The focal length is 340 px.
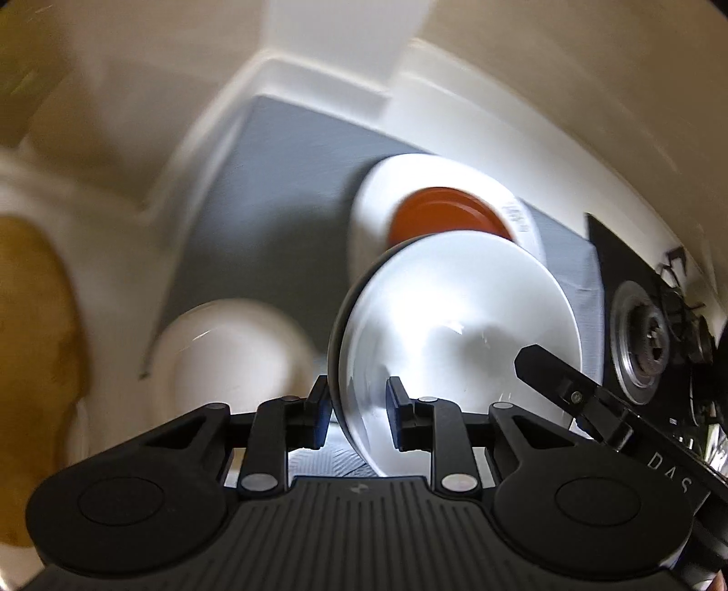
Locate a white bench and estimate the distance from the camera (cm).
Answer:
(291,77), 30.2 cm

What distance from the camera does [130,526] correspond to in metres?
0.041

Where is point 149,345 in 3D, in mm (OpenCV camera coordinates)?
(-181, 32, 250)

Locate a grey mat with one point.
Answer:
(282, 182)

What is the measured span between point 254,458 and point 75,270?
0.304m

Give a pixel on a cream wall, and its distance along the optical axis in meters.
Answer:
(546, 68), 0.331 meters

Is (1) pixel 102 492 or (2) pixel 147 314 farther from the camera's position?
(2) pixel 147 314

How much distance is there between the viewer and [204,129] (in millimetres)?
243

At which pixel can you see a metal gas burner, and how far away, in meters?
(646,341), 0.396 meters

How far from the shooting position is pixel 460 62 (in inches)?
14.57

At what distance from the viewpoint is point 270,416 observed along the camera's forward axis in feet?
0.298

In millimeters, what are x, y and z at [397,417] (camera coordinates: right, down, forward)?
(12, 36, 108)

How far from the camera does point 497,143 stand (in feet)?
1.377

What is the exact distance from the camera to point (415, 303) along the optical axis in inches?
6.57

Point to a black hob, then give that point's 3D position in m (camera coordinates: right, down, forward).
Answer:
(638, 278), at (0.517, -0.054, 0.477)

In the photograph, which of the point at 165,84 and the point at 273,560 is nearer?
the point at 273,560

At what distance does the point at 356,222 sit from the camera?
29.6 centimetres

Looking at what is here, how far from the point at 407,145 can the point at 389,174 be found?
7.7cm

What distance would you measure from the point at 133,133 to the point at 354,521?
0.394 metres

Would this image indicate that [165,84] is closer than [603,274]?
Yes

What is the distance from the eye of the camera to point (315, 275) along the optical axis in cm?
29.6

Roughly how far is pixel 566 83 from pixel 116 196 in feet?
1.887
